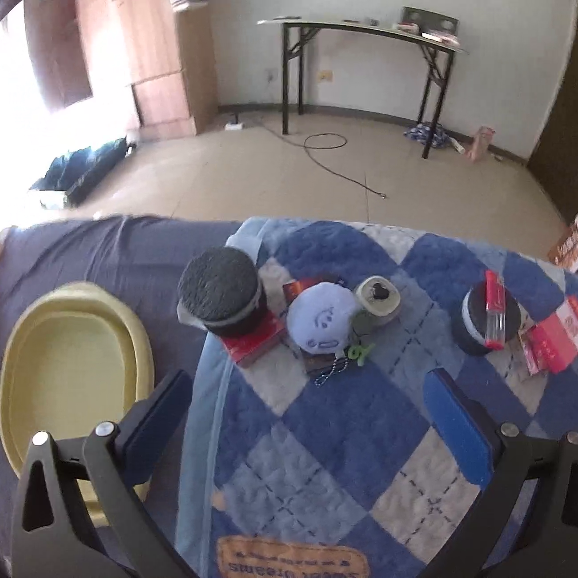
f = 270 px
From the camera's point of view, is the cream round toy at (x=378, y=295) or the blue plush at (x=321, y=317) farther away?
Farther: the cream round toy
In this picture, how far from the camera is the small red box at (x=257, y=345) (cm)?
Maybe 23.6 cm.
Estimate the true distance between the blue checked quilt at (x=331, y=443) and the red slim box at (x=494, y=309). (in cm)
That's roughly 19.7 cm.
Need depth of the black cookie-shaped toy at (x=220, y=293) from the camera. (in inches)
Close to 8.1 in.
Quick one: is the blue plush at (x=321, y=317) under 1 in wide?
No
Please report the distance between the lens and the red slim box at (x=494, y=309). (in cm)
21.3 cm, roughly.
